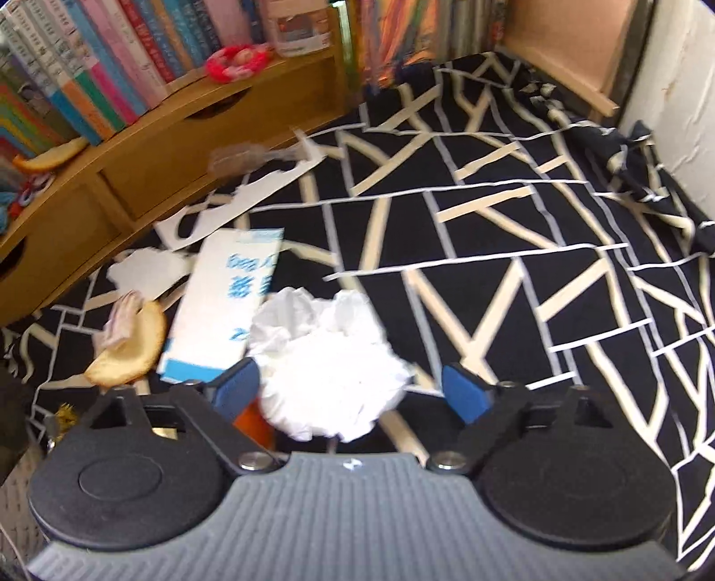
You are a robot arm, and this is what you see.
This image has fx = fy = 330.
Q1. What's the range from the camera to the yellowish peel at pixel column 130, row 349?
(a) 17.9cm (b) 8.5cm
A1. (a) 17.9cm

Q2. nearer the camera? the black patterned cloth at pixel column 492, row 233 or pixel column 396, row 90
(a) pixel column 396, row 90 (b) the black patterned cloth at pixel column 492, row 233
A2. (b) the black patterned cloth at pixel column 492, row 233

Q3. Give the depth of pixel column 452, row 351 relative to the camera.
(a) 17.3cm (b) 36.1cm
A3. (a) 17.3cm

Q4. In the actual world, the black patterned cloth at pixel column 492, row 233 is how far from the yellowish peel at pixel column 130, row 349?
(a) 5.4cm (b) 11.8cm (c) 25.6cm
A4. (c) 25.6cm

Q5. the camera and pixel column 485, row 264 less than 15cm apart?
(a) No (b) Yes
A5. (a) No

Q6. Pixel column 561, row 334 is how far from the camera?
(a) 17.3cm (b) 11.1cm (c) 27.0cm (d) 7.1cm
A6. (a) 17.3cm

